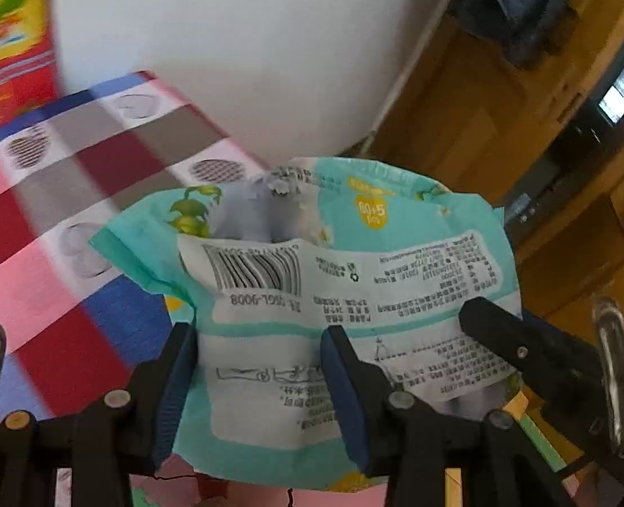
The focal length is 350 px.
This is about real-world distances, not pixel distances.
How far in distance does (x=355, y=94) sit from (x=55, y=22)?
39.14 inches

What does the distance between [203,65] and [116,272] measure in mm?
399

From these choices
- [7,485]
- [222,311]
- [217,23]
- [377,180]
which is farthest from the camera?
[217,23]

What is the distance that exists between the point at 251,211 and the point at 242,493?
92.0cm

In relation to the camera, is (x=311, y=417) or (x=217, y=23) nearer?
(x=311, y=417)

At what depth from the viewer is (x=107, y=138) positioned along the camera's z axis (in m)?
0.299

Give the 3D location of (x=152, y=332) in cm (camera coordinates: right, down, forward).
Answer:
(-11.1, 5.8, 22.3)

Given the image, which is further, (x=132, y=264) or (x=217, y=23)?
(x=217, y=23)

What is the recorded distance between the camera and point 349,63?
2.859 feet

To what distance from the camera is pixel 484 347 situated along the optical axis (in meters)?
0.132

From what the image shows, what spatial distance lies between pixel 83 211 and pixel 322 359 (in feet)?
0.827

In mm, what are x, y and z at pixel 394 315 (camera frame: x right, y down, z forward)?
(34, 25, 139)

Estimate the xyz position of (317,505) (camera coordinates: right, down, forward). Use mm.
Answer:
(49, 714, 801)

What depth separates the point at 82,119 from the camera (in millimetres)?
300

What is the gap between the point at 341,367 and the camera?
92 mm

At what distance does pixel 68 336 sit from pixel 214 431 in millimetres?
172

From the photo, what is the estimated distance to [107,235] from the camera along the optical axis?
0.110 m

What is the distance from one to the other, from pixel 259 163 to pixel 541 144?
0.655 meters

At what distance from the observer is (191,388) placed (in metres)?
0.101

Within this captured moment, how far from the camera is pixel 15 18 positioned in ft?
0.601

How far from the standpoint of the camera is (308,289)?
12.5 cm

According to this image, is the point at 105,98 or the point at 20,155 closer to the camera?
the point at 20,155

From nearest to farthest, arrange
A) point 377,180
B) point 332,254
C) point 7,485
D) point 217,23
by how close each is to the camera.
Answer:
point 7,485 < point 332,254 < point 377,180 < point 217,23
